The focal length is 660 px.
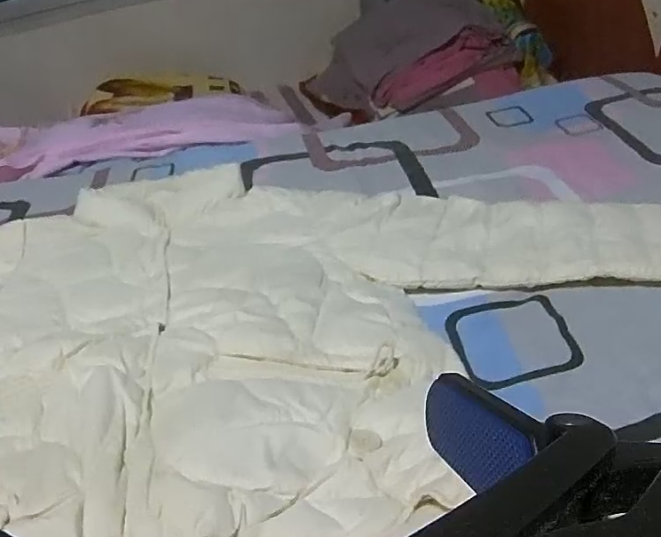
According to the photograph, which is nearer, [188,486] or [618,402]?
[188,486]

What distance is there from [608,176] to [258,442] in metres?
0.590

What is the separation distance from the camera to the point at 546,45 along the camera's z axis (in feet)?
5.974

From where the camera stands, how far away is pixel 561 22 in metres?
1.720

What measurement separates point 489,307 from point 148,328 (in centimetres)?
30.8

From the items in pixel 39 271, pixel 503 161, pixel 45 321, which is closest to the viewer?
pixel 45 321

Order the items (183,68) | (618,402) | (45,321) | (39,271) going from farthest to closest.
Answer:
(183,68) → (39,271) → (45,321) → (618,402)

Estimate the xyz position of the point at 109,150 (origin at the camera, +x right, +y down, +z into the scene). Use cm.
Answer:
(-38.9, -20.9, 111.5)

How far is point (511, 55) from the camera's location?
168.3 cm

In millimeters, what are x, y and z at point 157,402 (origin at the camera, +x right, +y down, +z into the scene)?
(-129, 103, 485)

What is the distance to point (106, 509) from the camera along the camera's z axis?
1.256 feet

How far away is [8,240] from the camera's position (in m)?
0.727

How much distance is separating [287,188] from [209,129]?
1.194ft

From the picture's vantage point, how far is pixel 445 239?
67.7 cm

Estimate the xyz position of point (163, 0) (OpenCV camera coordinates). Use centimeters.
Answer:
(-54.3, -90.2, 204.8)

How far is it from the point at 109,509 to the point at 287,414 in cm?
13.9

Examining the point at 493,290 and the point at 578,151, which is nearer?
the point at 493,290

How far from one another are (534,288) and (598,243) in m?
0.095

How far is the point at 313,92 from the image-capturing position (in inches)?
80.66

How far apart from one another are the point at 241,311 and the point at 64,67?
72.14 inches

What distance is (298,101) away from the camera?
2.041 metres

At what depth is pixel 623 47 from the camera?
148.2 cm

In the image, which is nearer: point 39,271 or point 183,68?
point 39,271
